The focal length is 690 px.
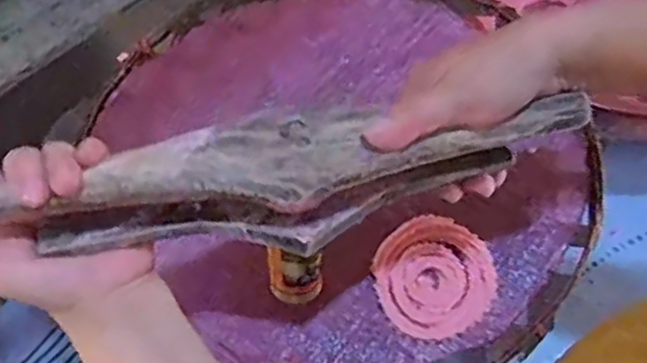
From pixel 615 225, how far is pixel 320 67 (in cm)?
35.3

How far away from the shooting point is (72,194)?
1.118 feet

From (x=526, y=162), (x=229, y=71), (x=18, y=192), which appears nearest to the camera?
(x=18, y=192)

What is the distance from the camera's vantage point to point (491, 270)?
0.459 metres

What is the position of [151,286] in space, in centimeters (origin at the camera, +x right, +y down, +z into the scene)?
(-9.7, 5.9, 38.7)

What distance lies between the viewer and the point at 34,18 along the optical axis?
29.94 inches

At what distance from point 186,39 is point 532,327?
1.164ft

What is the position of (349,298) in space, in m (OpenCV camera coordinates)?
(0.018, 0.080, 0.465)

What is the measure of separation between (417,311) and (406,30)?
240 mm

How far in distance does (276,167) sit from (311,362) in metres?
0.156

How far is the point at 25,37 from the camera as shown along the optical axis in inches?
29.42

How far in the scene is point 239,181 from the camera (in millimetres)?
346

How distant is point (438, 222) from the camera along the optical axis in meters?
0.474

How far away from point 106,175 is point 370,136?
0.134 meters

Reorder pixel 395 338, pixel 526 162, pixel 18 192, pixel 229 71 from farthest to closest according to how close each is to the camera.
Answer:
pixel 229 71 → pixel 526 162 → pixel 395 338 → pixel 18 192

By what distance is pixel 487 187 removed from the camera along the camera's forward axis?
407 mm

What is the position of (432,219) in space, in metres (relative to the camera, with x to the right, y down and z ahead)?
(0.076, 0.026, 0.475)

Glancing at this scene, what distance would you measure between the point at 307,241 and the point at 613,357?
17.8 cm

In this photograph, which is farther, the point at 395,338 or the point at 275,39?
the point at 275,39

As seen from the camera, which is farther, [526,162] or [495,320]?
[526,162]

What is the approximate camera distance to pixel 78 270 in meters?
0.369

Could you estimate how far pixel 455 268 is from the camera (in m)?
0.461

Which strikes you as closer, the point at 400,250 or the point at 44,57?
the point at 400,250
